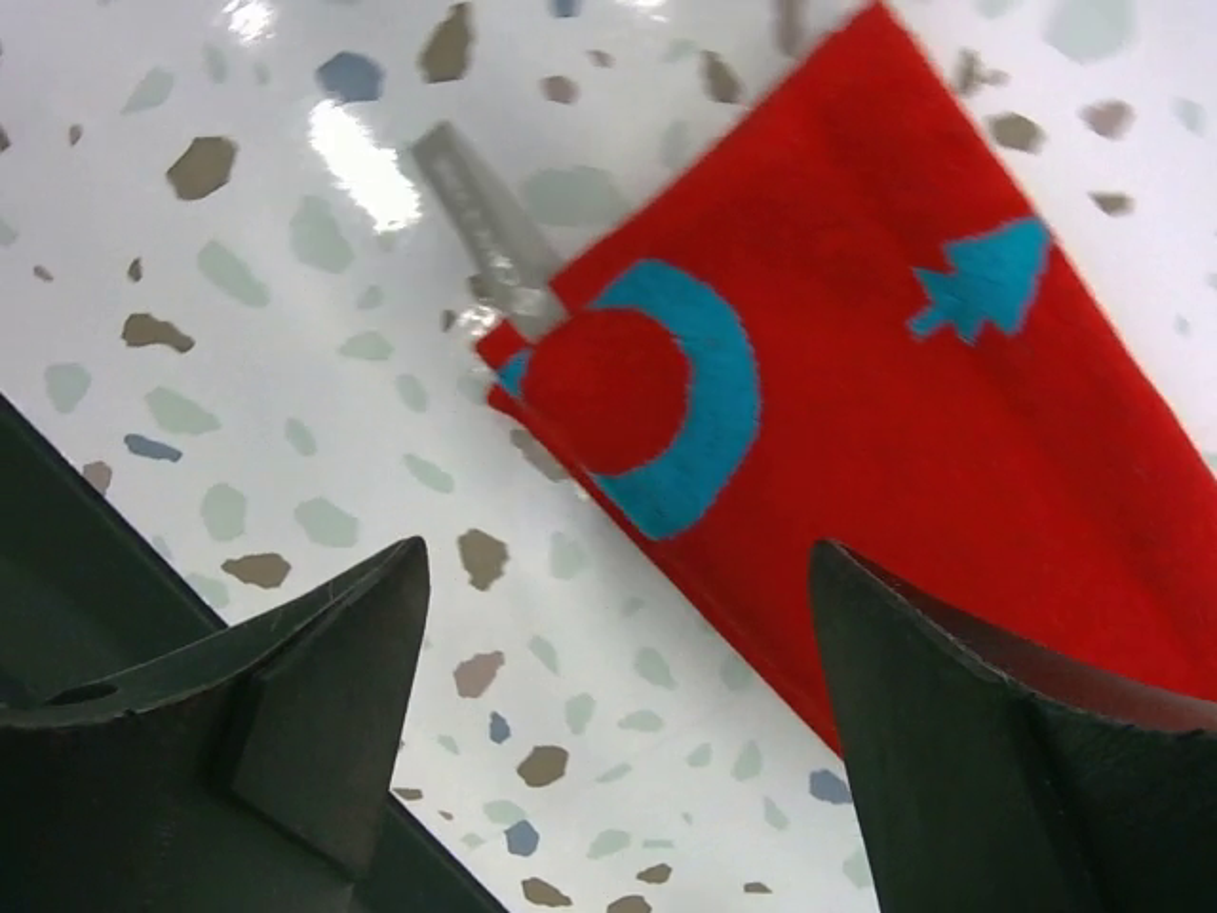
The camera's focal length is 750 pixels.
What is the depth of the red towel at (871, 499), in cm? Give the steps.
Real span ≈ 13.1 cm
Opposite edges: (721, 631), (1094, 306)
Span in pixels = sqrt((1094 - 721)^2 + (631 - 306)^2) = 495 px
Distance = focal length * real span / span in pixels = 750 * 13.1 / 495 = 19.8 cm
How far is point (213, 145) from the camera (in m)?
0.189
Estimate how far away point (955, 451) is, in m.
0.199
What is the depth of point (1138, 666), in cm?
21.6
